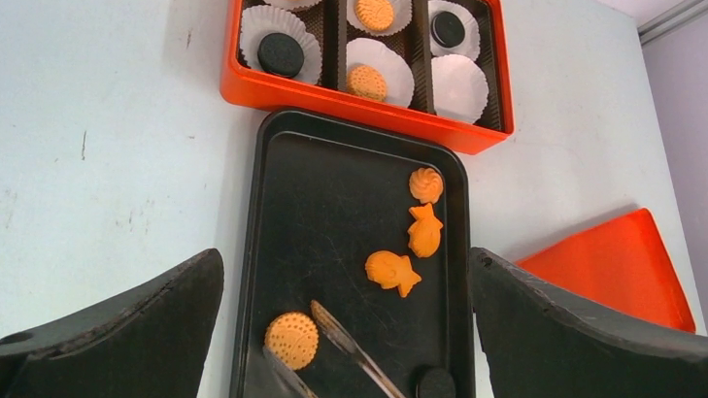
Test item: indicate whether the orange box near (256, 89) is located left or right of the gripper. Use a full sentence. The orange box near (256, 89) lies to the gripper's left.
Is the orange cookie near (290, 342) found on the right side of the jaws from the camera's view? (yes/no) No
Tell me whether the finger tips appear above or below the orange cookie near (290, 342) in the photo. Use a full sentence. In the photo, the finger tips are above the orange cookie near (290, 342).
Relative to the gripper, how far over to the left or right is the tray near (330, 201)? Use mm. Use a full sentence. The lateral offset of the tray near (330, 201) from the gripper fingertips is 16 mm to the left.
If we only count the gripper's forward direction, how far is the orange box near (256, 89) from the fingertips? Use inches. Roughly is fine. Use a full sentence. The orange box near (256, 89) lies ahead of the gripper tips, along the gripper axis, by 9 in.
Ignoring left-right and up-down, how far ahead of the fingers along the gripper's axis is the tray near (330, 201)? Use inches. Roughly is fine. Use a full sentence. Measured along the approach axis, the fingertips are short of the tray near (330, 201) by 7 in.
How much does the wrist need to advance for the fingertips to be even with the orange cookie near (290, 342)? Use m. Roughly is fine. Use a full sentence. The forward distance from the fingertips along the approach axis to the orange cookie near (290, 342) is 0.06 m.
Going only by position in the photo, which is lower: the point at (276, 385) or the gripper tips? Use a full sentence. In the photo, the point at (276, 385) appears lower than the gripper tips.
